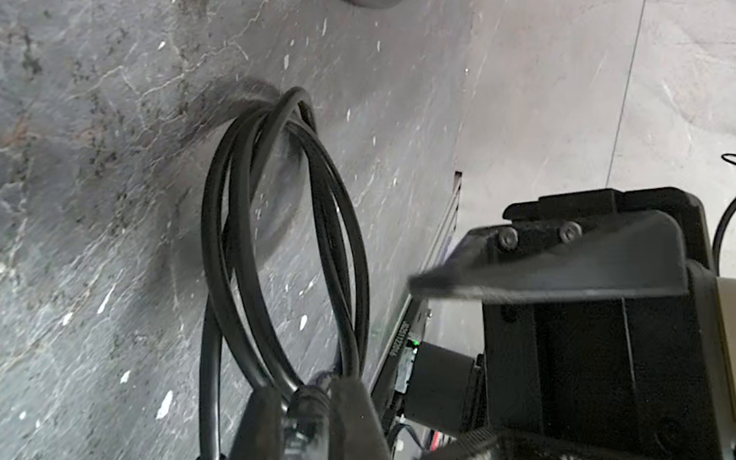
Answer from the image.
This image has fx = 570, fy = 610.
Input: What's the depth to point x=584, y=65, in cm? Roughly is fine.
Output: 69 cm
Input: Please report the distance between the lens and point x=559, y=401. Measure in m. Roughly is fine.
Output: 0.21 m
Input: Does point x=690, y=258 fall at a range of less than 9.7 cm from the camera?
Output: no
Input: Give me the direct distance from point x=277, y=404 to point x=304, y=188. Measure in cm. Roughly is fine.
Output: 16 cm
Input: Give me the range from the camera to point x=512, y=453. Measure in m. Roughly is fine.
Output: 0.19 m
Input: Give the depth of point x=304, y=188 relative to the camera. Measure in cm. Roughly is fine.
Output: 25 cm
